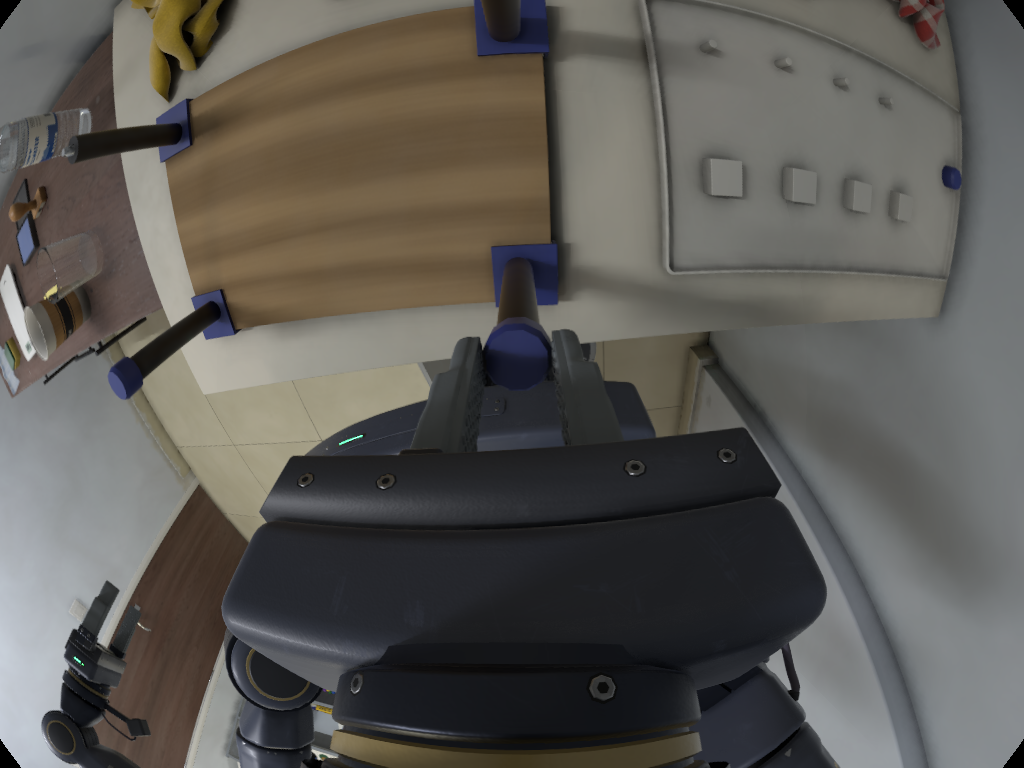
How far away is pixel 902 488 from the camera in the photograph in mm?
374

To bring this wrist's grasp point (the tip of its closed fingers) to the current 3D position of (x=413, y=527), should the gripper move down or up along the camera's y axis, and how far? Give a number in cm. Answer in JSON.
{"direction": "down", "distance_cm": 4.0}

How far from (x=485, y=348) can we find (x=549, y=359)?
0.027 m

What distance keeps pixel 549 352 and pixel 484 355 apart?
2.7 cm

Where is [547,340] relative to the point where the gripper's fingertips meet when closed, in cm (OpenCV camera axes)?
(1.2, -0.5, -0.9)

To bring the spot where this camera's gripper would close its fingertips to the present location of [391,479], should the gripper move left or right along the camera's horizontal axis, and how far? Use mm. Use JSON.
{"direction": "left", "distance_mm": 27}

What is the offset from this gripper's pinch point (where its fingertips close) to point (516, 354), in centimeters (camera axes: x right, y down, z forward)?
(-0.1, 0.1, -1.2)

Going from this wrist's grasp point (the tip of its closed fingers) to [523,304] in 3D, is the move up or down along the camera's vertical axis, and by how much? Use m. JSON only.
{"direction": "up", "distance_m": 0.027}

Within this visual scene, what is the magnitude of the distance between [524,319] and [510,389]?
0.031m

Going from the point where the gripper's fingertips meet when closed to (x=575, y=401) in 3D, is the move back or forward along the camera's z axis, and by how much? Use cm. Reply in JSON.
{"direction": "back", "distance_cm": 5.1}

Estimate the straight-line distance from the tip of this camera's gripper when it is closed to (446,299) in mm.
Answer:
154

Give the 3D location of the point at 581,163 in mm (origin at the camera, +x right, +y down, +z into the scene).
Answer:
(53, -168, 249)

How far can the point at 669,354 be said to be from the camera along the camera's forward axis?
125.6 centimetres

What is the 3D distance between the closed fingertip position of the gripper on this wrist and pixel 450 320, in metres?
0.175

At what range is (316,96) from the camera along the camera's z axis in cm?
20.0

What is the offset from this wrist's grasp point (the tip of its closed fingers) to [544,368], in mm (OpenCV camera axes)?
(11, 7, -10)

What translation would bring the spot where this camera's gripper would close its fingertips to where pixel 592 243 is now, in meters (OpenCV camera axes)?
(0.062, -0.100, 0.121)

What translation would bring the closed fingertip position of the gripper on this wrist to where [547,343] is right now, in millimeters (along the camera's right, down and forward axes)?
(12, -3, -11)

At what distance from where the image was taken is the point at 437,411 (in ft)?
0.374

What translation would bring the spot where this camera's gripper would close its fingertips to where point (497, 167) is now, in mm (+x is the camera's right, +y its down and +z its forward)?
(-13, -142, 76)
